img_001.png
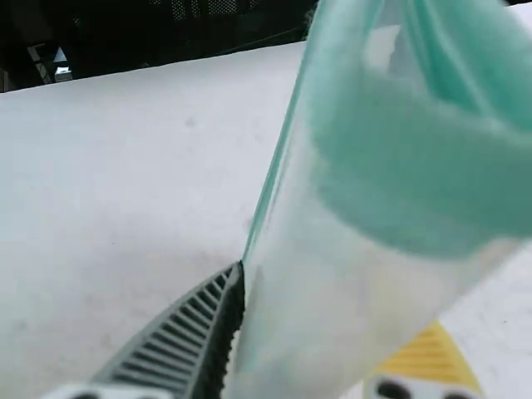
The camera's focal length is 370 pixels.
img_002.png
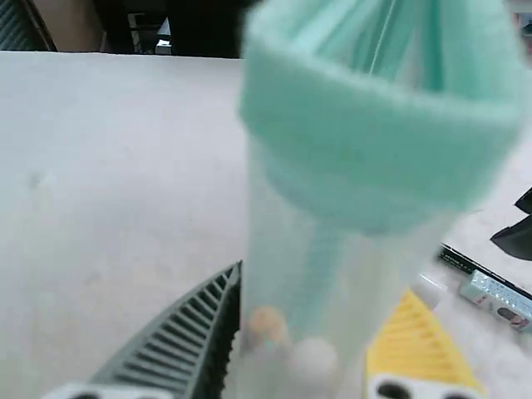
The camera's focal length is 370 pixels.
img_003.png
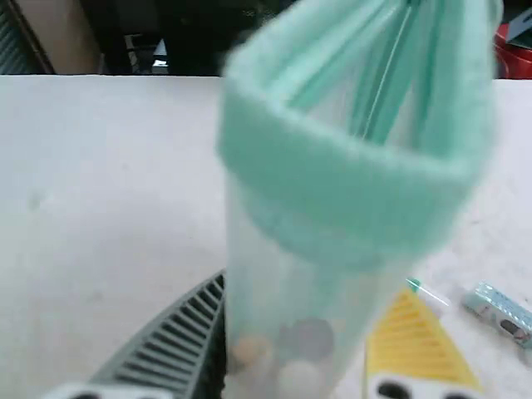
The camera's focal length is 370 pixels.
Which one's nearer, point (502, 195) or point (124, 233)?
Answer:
Point (124, 233)
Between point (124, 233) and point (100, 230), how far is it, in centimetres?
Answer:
Roughly 1.9 cm
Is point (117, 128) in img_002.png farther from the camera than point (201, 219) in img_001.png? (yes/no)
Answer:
Yes
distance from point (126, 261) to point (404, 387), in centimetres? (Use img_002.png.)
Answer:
Roughly 21.8 cm
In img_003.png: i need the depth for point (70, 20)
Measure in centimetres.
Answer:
Roughly 100.6 cm
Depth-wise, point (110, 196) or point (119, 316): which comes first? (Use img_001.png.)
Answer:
Point (119, 316)
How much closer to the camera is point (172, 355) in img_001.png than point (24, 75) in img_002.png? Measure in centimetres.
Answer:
29.7 cm
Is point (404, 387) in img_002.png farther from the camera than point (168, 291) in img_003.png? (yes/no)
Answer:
No
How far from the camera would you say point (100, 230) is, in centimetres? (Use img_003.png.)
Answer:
Roughly 28.6 cm
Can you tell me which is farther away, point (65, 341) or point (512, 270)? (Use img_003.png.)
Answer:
Point (512, 270)
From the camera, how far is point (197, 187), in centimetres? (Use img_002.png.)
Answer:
Roughly 30.9 cm
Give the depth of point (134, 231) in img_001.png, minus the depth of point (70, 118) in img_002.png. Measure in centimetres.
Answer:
-6.4 cm
